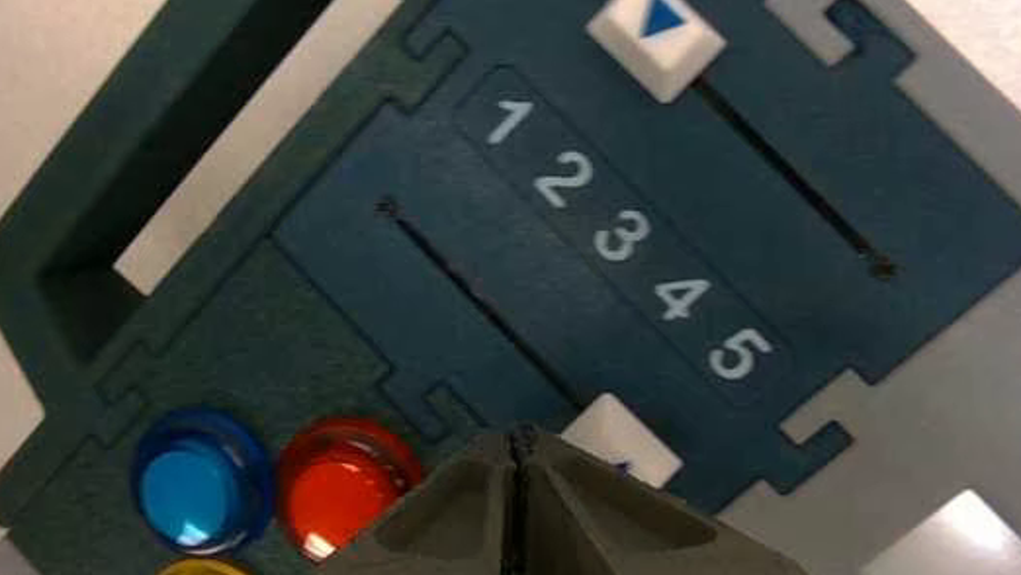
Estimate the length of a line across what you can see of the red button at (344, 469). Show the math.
Real size ≈ 2.8 cm
Edge pixels: (284, 522), (389, 431)
Apparent size = sqrt((389 - 284)^2 + (522 - 431)^2) = 139 px
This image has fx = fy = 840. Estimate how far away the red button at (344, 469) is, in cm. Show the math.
Depth = focal length * real size / apparent size = 840 * 2.8 / 139 = 16.9 cm
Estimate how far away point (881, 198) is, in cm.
14.2
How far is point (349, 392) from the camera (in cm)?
16.8
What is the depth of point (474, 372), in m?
0.161
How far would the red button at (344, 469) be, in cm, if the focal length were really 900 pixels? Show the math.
Depth = focal length * real size / apparent size = 900 * 2.8 / 139 = 18.1 cm
